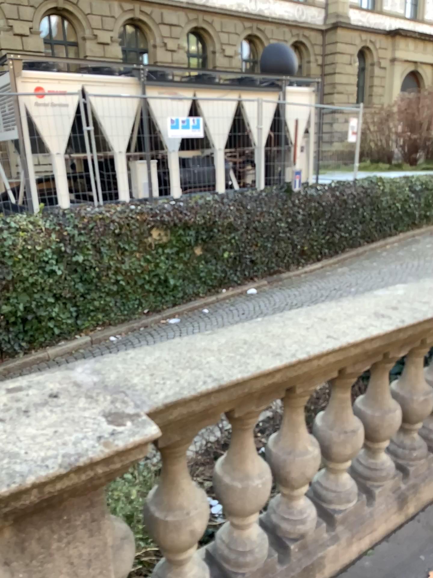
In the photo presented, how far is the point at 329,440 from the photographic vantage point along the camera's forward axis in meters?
1.86

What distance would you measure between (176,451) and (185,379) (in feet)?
0.99

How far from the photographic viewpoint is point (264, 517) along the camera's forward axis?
1.71 metres

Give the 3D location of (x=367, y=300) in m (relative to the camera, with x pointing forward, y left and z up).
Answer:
(1.86, -0.59, -0.07)

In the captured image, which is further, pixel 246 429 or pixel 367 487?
pixel 367 487

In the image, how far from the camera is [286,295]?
1.93 meters

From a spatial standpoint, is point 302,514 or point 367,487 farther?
point 367,487

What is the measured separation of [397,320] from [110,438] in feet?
3.68

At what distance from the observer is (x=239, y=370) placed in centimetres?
126

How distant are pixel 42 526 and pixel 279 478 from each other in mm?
940

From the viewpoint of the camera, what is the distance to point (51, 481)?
0.89m

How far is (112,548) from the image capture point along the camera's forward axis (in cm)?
112

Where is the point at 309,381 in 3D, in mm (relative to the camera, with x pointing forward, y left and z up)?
(1558, -306, -324)

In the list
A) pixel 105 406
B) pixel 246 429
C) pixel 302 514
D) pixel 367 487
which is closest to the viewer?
pixel 105 406

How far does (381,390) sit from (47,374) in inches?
56.1

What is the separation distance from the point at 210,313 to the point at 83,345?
497 mm

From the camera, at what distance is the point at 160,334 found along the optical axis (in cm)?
151

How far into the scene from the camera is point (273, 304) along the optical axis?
183cm

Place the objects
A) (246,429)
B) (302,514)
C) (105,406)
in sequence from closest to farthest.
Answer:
(105,406) < (246,429) < (302,514)

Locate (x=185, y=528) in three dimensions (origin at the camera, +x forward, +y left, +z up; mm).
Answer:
(1385, 89, -716)

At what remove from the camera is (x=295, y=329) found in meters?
1.56

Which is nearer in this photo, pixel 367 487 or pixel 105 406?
pixel 105 406

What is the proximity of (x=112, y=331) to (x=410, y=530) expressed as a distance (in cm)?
167
